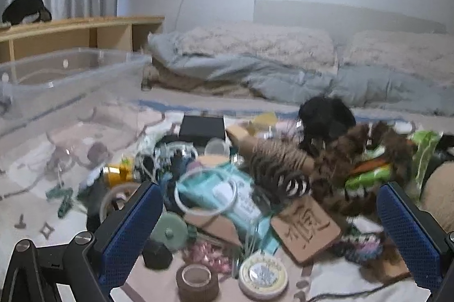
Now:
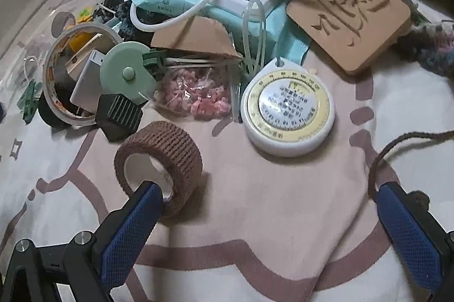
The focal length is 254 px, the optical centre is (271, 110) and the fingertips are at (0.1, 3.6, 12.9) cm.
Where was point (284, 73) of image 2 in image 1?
[264, 259]
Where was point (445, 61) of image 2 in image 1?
[357, 258]
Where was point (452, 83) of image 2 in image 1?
[362, 269]
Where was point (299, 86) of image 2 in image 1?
[271, 266]
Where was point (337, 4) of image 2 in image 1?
[300, 223]
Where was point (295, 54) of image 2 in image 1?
[271, 247]
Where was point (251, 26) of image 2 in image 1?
[250, 230]
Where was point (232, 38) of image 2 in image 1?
[237, 233]
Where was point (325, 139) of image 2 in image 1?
[281, 293]
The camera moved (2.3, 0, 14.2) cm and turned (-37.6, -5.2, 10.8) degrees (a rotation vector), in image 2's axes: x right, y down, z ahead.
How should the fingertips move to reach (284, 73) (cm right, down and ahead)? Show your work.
In image 1: (264, 259)
Lens distortion: too large to triangulate
Estimated depth ≈ 14.4 cm
Right of the camera = (x - centre x) · depth / focal length = (284 - 271) · 14.4 / 254 = 0.7 cm
Down from the camera = (y - centre y) · depth / focal length = (73 - 110) · 14.4 / 254 = -2.1 cm
From the fingertips = (right, down, depth) - fingertips = (0.7, -2.1, 14.4) - (0.1, 3.6, 12.9) = (0.6, -5.7, 1.5) cm
Between the fingers? no
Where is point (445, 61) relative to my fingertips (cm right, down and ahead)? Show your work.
In image 1: (357, 258)
Lens distortion: too large to triangulate
Estimated depth ≈ 13.7 cm
Right of the camera ≈ 11.5 cm
Down from the camera ≈ -3.2 cm
From the fingertips = (right, down, depth) - fingertips = (11.5, -3.2, 13.7) - (0.1, 3.6, 12.9) = (11.4, -6.8, 0.8) cm
Between the fingers? no
